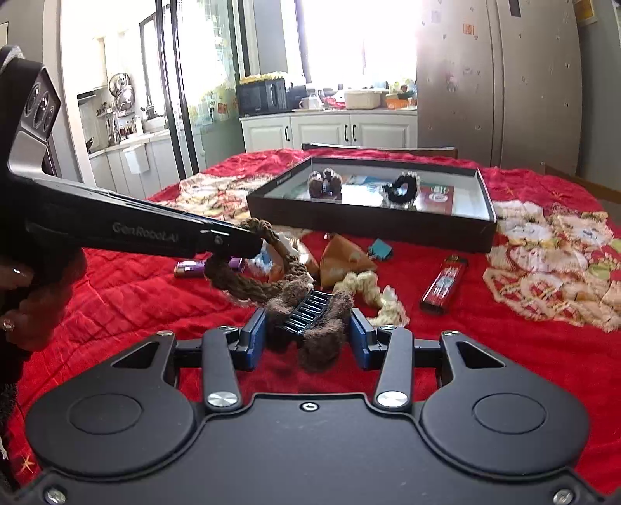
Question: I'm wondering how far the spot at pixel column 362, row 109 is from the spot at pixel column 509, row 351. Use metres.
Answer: A straight line from the spot at pixel column 509, row 351 to the spot at pixel column 362, row 109 would be 1.906 meters long.

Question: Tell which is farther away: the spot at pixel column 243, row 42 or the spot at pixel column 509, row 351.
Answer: Of the spot at pixel column 243, row 42 and the spot at pixel column 509, row 351, the one with the larger depth is the spot at pixel column 243, row 42.

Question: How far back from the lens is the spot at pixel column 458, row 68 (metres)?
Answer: The distance between the lens and the spot at pixel column 458, row 68 is 1.054 meters.

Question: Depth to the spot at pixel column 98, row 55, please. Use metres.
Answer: The camera is separated from the spot at pixel column 98, row 55 by 2.439 meters.

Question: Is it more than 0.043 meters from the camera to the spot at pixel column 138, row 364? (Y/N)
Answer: Y

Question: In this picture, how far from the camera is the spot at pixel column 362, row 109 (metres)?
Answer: The spot at pixel column 362, row 109 is at a depth of 1.785 meters.

